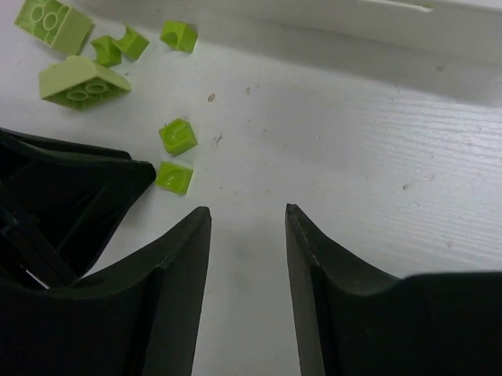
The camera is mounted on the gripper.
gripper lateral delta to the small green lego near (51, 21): left by 0.143 m
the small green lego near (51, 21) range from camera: 0.252 m
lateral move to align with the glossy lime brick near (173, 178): left by 0.047 m
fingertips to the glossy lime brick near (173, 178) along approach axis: 0.053 m
